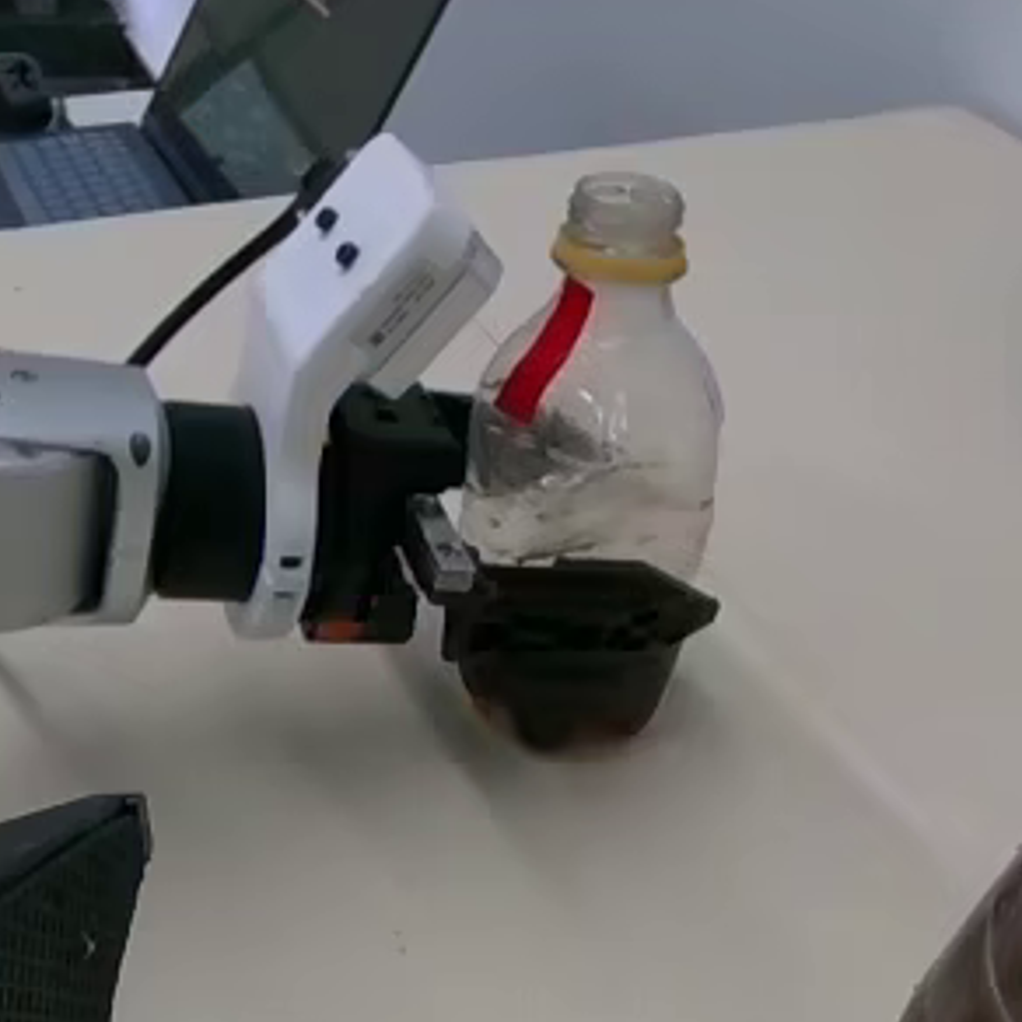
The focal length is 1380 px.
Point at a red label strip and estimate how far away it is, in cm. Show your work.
Position in the image: (540, 365)
Edge pixels: (509, 418), (583, 287)
Size in the image = √((583 - 509)² + (418 - 287)²) = 150 px
Actual size ≈ 3.5 cm
Distance = focal length × actual size / size in the image = 1380 × 3.5 / 150 = 32.2 cm
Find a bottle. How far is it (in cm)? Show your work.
Position in the image: (596, 428)
Edge pixels: (581, 559), (621, 172)
Size in the image = √((621 - 581)² + (559 - 172)²) = 389 px
Actual size ≈ 9.2 cm
Distance = focal length × actual size / size in the image = 1380 × 9.2 / 389 = 32.6 cm
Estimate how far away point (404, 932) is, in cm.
34.4
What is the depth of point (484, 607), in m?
0.349
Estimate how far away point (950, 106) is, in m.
0.798
